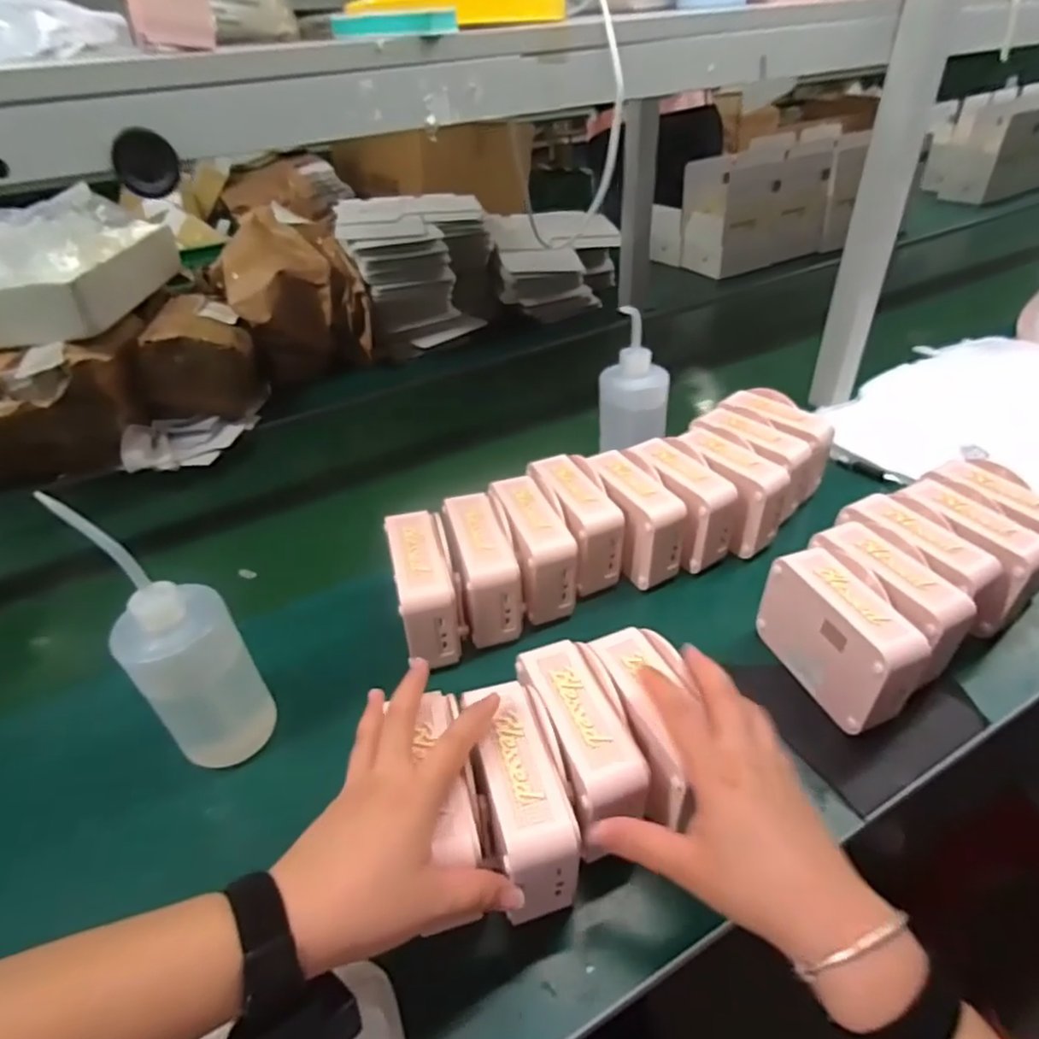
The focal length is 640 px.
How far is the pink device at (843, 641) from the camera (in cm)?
53.1
